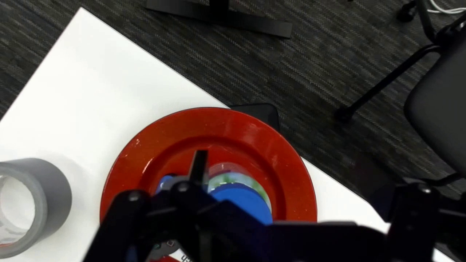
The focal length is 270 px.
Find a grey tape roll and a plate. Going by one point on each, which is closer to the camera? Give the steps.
Grey tape roll: pixel (44, 180), depth ≈ 29.8 cm
Plate: pixel (241, 142), depth ≈ 33.0 cm
Depths: 29.8 < 33.0
Closer to the camera: grey tape roll
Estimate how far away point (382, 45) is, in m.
1.158
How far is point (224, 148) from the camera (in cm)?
33.7
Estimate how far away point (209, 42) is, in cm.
112.0
